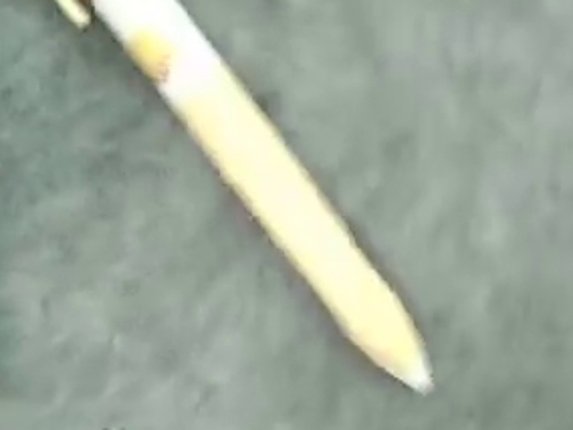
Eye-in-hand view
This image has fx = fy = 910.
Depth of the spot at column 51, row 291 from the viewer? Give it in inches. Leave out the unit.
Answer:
6.4
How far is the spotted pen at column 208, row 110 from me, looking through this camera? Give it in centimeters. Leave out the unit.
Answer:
14.9
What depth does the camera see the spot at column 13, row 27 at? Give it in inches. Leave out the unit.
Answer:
5.9
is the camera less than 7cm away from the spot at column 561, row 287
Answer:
no
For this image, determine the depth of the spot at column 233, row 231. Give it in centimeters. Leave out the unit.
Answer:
16.4
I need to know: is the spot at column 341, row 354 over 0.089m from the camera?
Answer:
yes
